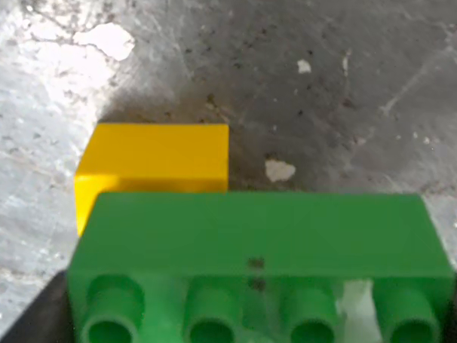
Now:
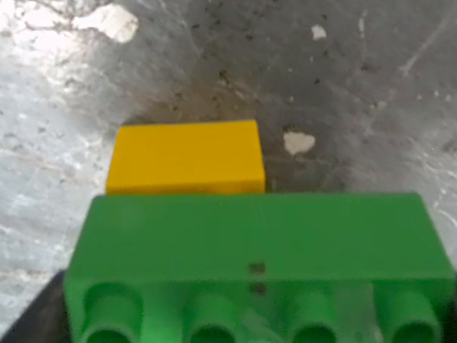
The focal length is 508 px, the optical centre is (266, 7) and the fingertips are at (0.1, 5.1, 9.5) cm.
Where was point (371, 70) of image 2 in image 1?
[352, 107]
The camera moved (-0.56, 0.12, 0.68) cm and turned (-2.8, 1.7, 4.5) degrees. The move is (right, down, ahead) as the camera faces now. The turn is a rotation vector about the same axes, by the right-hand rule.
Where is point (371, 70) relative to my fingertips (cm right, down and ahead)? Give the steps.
Match in image 1: (352, 107)
Lens distortion: small
With the camera's turn undone = (352, 107) rotated by (2.8, -1.7, -4.5) degrees = (342, 75)
Shift in x = 342 − 371 = -29 px
Pixels from centre = 342 − 266 = 76 px
Depth = (focal length × move right − pixels from centre × move ahead) ÷ shift = (508 × (-0.56) − 76 × 0.68) ÷ (-29) = (-284.48 − 51.68) ÷ (-29) = -336.16 ÷ (-29) = 11.6 cm
Right of the camera = (x − centre x) × depth ÷ focal length = (371 − 266) × 11.6 ÷ 508 = 2.4 cm
Down from the camera = (y − centre y) × depth ÷ focal length = (70 − 7) × 11.6 ÷ 508 = 1.4 cm
Offset = (right, down, depth) − fingertips = (2.4, 1.4, 11.6) − (0.1, 5.1, 9.5) = (2.3, -3.7, 2.1) cm
Between the fingers? no
